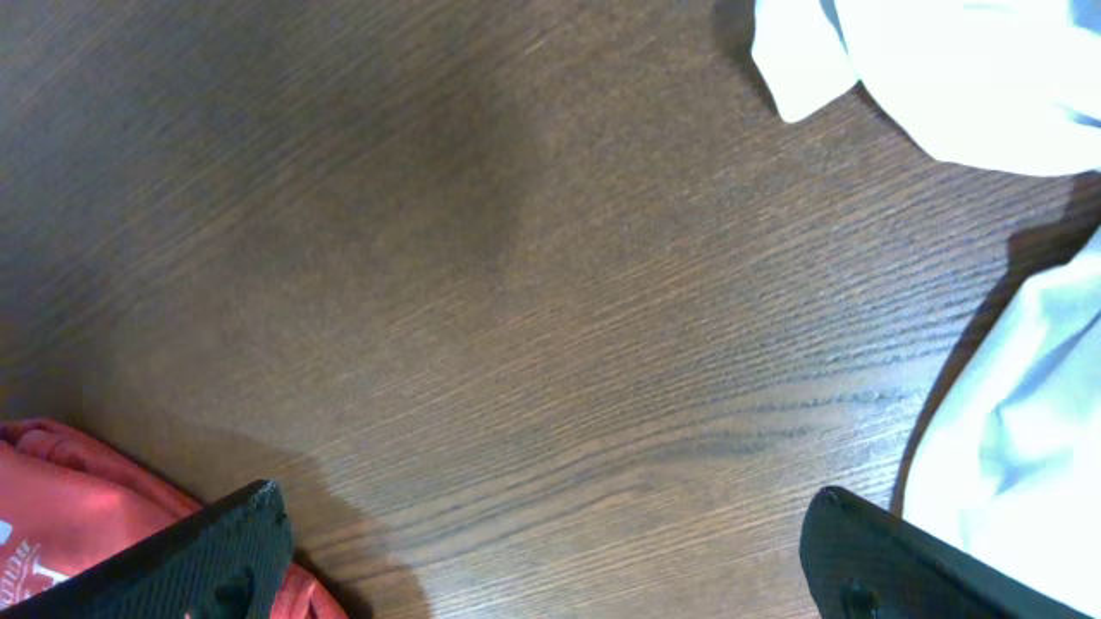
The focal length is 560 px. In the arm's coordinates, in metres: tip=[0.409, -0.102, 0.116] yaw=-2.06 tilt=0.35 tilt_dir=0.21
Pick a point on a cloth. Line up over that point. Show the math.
Cloth: at (86, 504)
Spot straight below the gripper: (620, 345)
Error right in the image ≈ -0.243 m
Error up in the image ≈ -0.083 m
Image right, in the arm's axes = (cos(yaw), sin(yaw)) = (cos(-2.06), sin(-2.06)) = (-0.470, -0.883)
Image up, in the arm's axes = (-sin(yaw), cos(yaw)) = (0.883, -0.470)
Move = error right * image right + error up * image up = -0.243 * (-0.470, -0.883) + (-0.083) * (0.883, -0.470) = (0.041, 0.254) m
Goal = tip + move = (0.409, -0.102) + (0.041, 0.254) = (0.450, 0.152) m
Length of the move = sqrt(0.041^2 + 0.254^2) = 0.257 m
Lined up before the move (within 0.02 m)? 0.257 >= 0.02, so no
